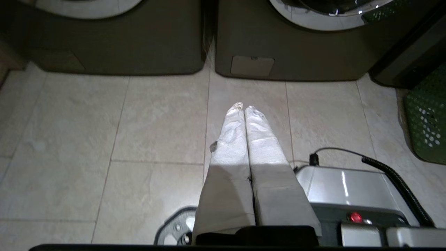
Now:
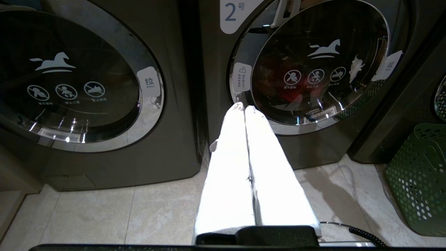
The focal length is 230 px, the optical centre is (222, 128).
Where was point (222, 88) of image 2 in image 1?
out of view
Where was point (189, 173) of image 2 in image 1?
[190, 69]
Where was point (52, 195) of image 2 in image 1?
[38, 74]
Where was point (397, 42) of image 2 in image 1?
out of view
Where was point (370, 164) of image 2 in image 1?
[392, 87]
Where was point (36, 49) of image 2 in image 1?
out of view
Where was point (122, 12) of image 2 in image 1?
out of view
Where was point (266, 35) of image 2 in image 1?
out of view
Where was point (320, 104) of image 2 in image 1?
out of view
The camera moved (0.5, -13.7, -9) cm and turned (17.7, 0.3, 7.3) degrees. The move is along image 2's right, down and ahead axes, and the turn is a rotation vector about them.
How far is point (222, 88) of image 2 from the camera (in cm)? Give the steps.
In image 1: out of view, so can't triangulate
Depth by eye ≈ 70.8 cm
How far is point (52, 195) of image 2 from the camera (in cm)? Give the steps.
In image 1: (38, 74)
Lens distortion: small
With the camera's turn undone = (38, 74) rotated by (-17.7, -0.3, -7.3) degrees = (37, 169)
Parallax in y = 169 − 195 = -26 px
Pixels from centre = 169 − 128 = 41 px
Depth = (focal length × move down − pixels from centre × move ahead) ÷ parallax = (230 × (-13.7) − 41 × (-9)) ÷ (-26) = (-3151 − (-369)) ÷ (-26) = -2782 ÷ (-26) = 107.0 cm
